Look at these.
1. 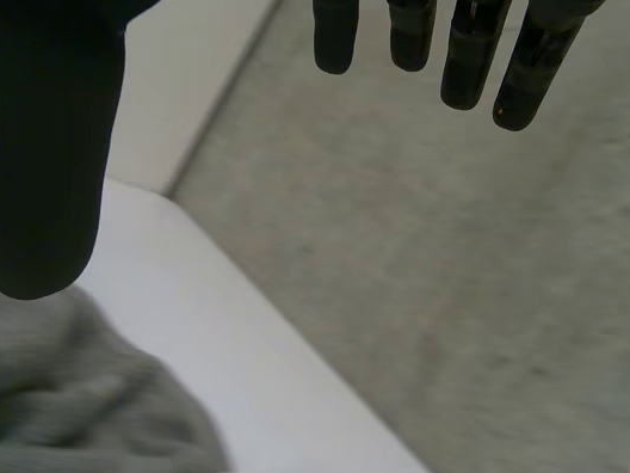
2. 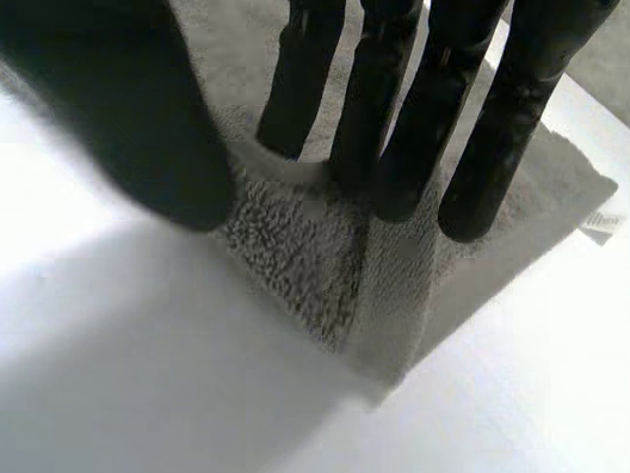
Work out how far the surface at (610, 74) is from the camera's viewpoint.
56 cm.
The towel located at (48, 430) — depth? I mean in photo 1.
26 cm.
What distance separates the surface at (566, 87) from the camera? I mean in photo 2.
56 cm.
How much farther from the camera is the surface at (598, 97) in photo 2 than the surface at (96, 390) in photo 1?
28 cm.
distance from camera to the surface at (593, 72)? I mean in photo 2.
57 cm.
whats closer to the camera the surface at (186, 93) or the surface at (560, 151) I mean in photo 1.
The surface at (560, 151).
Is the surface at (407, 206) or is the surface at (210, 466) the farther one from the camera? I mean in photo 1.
The surface at (407, 206).
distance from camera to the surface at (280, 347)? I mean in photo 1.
61 cm.
